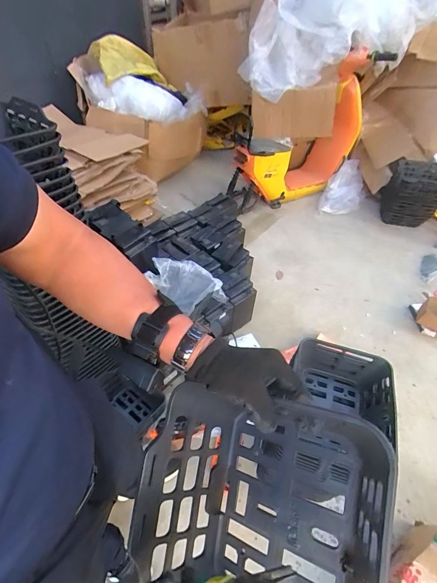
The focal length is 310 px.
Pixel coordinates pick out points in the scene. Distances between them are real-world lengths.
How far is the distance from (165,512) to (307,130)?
1.33m

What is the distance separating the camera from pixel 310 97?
112.3 centimetres

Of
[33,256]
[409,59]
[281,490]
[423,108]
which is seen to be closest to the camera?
[33,256]

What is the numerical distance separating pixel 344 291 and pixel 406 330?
1.103ft

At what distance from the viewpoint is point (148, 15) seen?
133.9cm

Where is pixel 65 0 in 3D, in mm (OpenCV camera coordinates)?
(-540, -1004, 1204)

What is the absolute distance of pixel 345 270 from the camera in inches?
65.57

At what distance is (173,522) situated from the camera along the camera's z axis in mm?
387

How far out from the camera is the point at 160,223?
5.279ft

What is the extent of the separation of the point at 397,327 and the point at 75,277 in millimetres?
1466

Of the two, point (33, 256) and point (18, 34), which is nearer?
point (33, 256)

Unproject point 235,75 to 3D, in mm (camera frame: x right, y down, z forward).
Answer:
(60, -767, 1230)

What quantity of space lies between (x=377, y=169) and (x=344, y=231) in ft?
1.06

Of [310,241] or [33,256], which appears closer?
[33,256]

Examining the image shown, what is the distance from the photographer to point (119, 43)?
1.23 meters

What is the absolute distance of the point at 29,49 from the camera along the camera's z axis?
1342 mm

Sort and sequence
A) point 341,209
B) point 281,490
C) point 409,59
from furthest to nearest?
point 341,209, point 409,59, point 281,490

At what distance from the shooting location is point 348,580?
0.31m

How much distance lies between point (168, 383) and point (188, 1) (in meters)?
1.46

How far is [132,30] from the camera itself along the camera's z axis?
1.24 meters

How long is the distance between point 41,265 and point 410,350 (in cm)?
149.1

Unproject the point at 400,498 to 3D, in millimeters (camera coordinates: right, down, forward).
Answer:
(631, 725, 1025)
